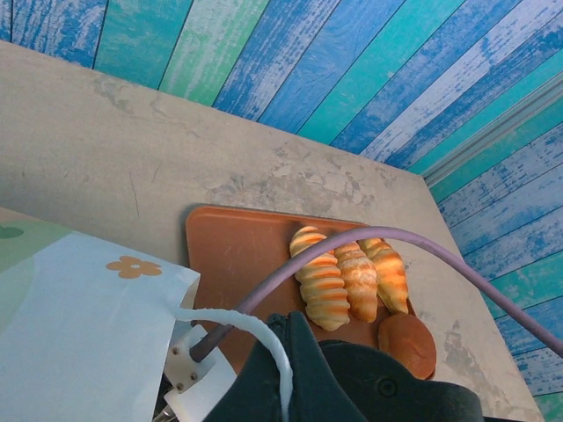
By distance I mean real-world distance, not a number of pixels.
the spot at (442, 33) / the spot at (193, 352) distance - 65.1 cm
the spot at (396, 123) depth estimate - 76.1 cm
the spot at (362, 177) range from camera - 74.3 cm
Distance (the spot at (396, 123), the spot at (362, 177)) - 14.6 cm
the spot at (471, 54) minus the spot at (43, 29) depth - 19.9 cm
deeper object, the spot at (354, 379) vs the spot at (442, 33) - The spot at (442, 33)
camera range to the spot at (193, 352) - 16.9 cm
